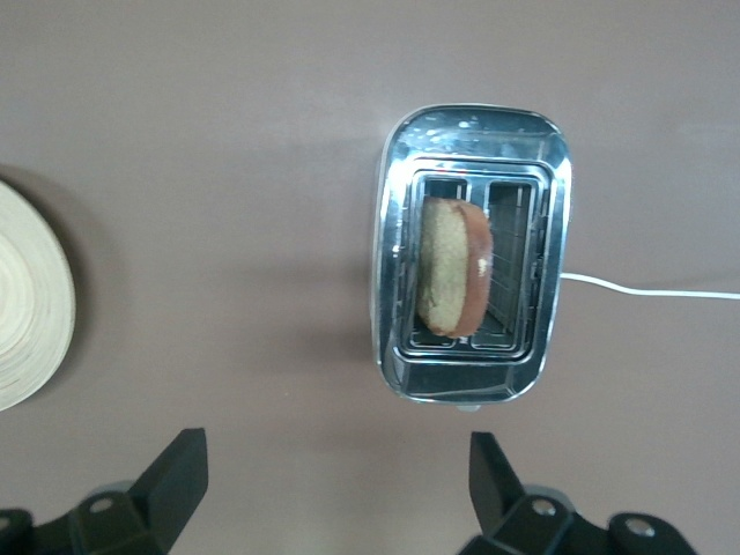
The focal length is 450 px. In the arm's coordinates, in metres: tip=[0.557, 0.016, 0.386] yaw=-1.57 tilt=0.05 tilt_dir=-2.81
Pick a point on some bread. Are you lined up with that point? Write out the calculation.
Bread: at (450, 285)
Where the gripper would land: (355, 276)
Gap right in the picture ≈ 0.075 m
Gap up in the picture ≈ 0.025 m (as if seen from straight overhead; perspective puts the point's pixel below the landing spot)
Picture right, in the arm's axes = (cos(yaw), sin(yaw)) = (cos(-1.57), sin(-1.57)) = (0.001, -1.000)
Picture up, in the arm's axes = (-sin(yaw), cos(yaw)) = (1.000, 0.001)
Move = gap right × picture right + gap up × picture up = 0.075 × (0.001, -1.000) + 0.025 × (1.000, 0.001) = (0.025, -0.075) m
Goal = tip + move = (0.557, 0.016) + (0.025, -0.075) = (0.582, -0.059) m
Length of the move = √(0.025² + (-0.075)²) = 0.079 m
Lined up (within 0.02 m)? 0.079 ≥ 0.02, so no
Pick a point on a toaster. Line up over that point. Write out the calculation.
Toaster: at (457, 377)
Where the gripper would land: (355, 276)
Gap right in the picture ≈ 0.088 m
Gap up in the picture ≈ -0.061 m
Picture right, in the arm's axes = (cos(yaw), sin(yaw)) = (cos(-1.57), sin(-1.57)) = (0.001, -1.000)
Picture up, in the arm's axes = (-sin(yaw), cos(yaw)) = (1.000, 0.001)
Move = gap right × picture right + gap up × picture up = 0.088 × (0.001, -1.000) + (-0.061) × (1.000, 0.001) = (-0.061, -0.088) m
Goal = tip + move = (0.557, 0.016) + (-0.061, -0.088) = (0.496, -0.072) m
Length of the move = √((-0.061)² + (-0.088)²) = 0.107 m
Lined up before moving (within 0.02 m)? 0.107 ≥ 0.02, so no
